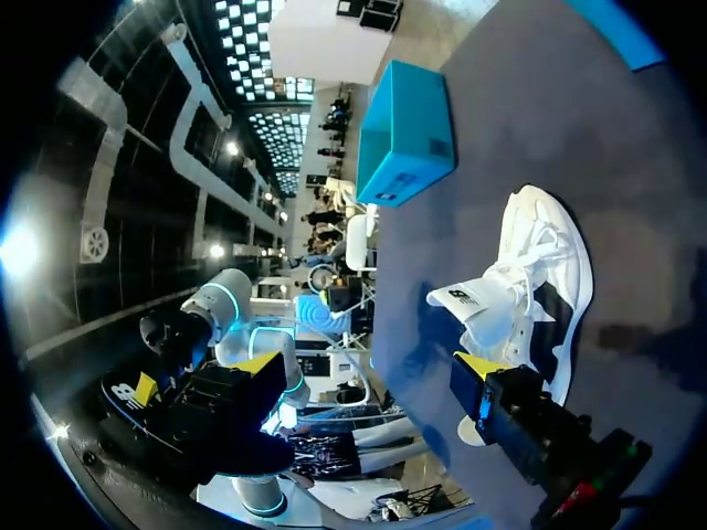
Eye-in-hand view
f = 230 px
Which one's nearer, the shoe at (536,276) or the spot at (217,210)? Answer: shoe at (536,276)
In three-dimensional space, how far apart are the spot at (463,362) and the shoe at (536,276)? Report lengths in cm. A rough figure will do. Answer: 14
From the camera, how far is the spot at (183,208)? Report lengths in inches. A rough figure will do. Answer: 176
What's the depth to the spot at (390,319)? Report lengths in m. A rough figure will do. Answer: 0.79
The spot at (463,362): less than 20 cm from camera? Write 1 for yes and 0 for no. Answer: 1
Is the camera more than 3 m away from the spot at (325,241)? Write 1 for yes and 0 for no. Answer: 1
